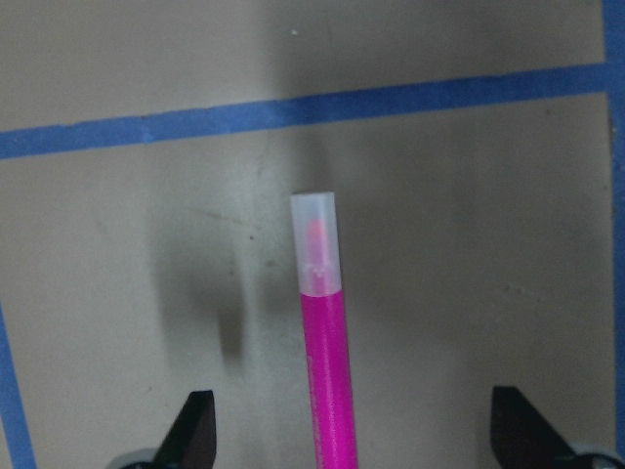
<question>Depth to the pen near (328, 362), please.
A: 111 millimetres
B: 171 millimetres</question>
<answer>B</answer>
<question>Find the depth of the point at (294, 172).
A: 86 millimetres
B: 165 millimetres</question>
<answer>B</answer>
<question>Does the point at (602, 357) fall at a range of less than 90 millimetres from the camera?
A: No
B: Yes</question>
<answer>A</answer>
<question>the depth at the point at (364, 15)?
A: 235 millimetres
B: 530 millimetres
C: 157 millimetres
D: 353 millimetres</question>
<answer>C</answer>
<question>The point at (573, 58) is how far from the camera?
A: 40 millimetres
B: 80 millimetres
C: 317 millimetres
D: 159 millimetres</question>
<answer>D</answer>
